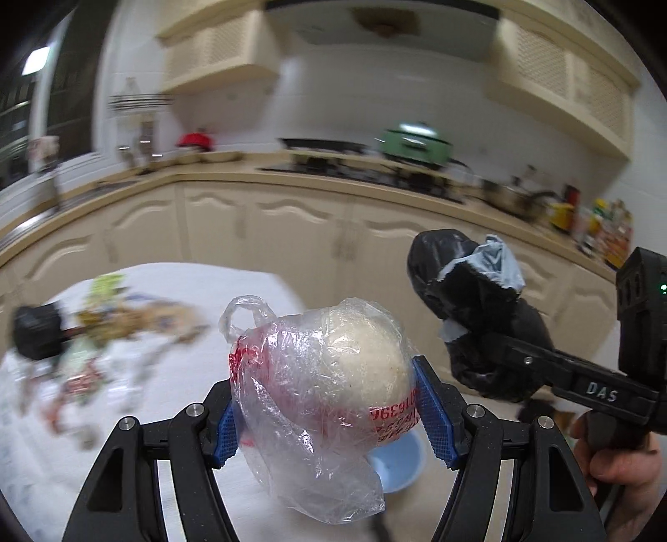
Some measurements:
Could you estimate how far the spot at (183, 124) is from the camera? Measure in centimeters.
Roughly 121.5 cm.

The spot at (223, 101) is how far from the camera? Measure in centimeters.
Roughly 117.8 cm.

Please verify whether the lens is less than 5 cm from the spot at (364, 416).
No.

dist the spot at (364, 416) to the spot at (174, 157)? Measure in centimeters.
Roughly 170.7 cm.

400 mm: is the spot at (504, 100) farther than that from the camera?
Yes.

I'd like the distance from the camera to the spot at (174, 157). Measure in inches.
Roughly 48.9 in.

